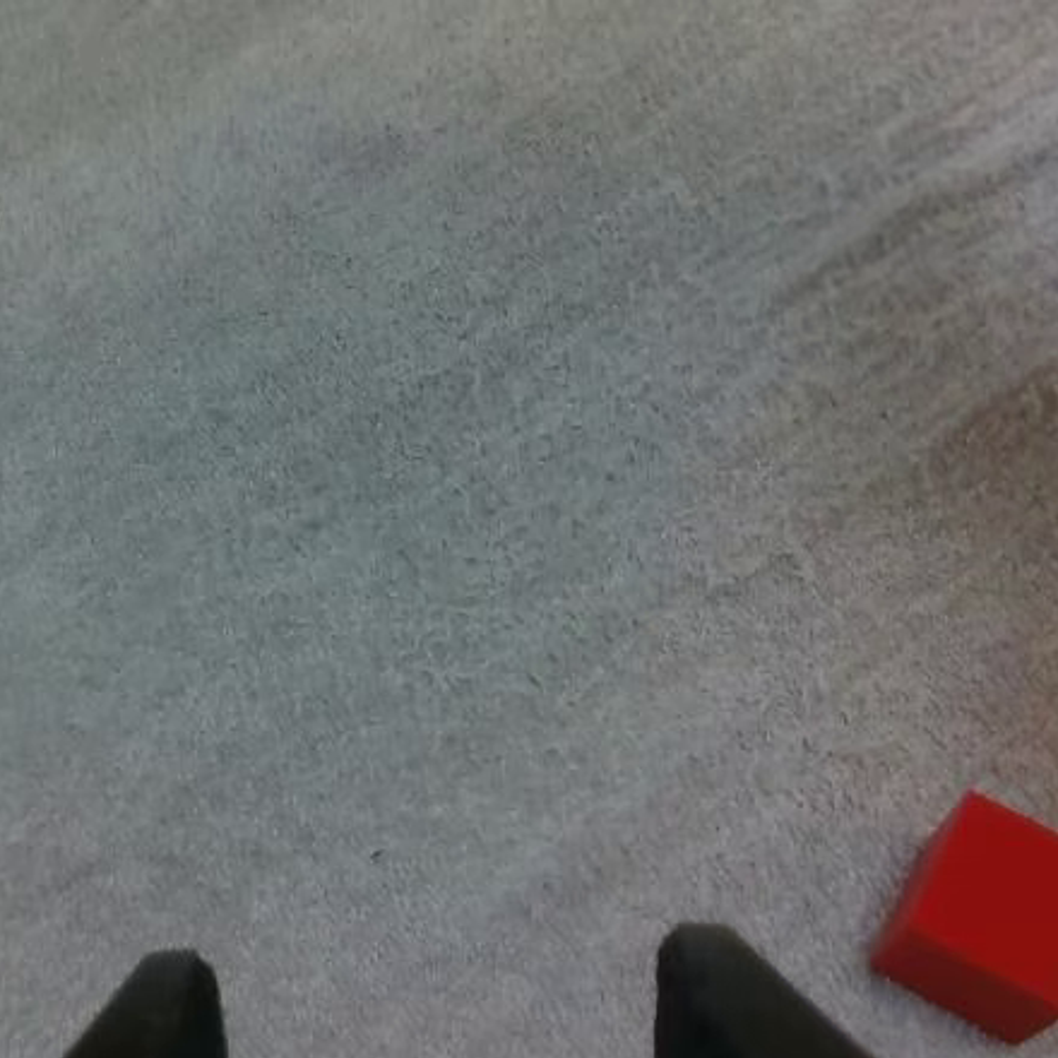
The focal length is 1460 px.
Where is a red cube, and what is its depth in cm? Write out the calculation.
Location: (994, 914)
Opposite edges: (953, 1013), (1046, 828)
Span in pixels = sqrt((1046 - 953)^2 + (1013 - 828)^2) = 207 px
Physical span ≈ 5.2 cm
Depth = focal length * physical span / span in pixels = 1460 * 5.2 / 207 = 36.7 cm
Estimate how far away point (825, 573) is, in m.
0.419
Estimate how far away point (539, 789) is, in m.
0.400
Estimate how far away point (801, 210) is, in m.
0.476
